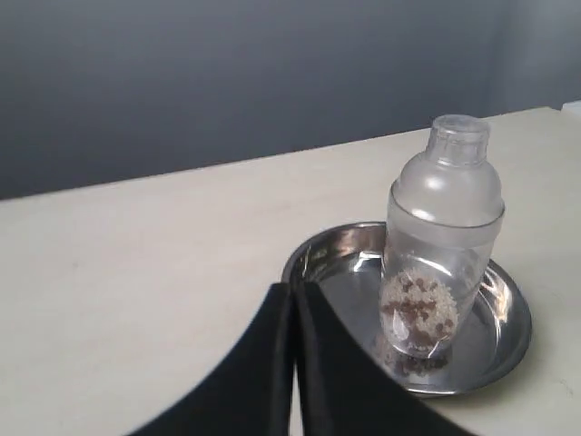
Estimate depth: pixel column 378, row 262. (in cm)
It's about 51.0 cm away.

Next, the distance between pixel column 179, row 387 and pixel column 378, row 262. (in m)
The distance is about 0.249 m.

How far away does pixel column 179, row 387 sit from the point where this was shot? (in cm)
It's 37.9 cm away.

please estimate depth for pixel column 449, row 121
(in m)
Close to 0.332 m.

